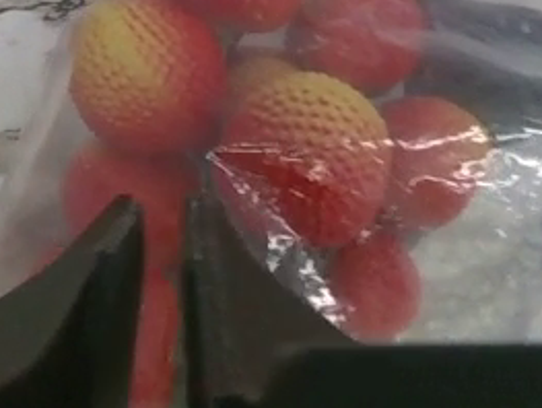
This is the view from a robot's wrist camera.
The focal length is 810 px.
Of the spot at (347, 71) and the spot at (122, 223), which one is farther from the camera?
the spot at (347, 71)

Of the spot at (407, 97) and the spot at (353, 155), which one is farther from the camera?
the spot at (407, 97)

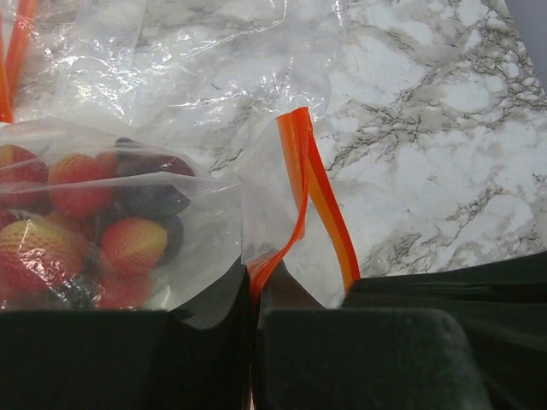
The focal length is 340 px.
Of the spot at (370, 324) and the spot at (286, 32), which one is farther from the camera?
the spot at (286, 32)

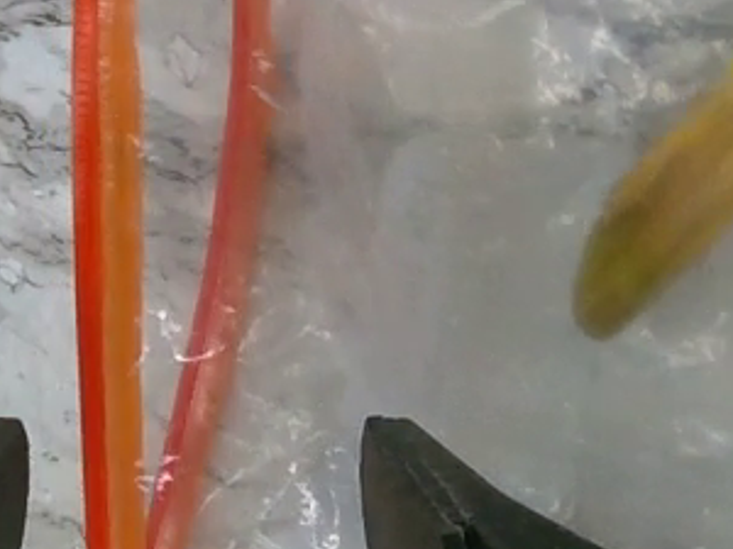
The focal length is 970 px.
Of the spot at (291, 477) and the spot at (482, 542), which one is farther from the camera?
the spot at (291, 477)

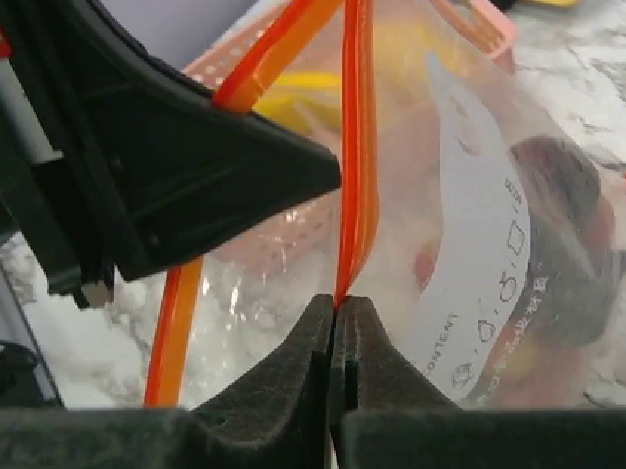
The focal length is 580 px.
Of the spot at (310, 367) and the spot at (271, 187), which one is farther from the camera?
the spot at (271, 187)

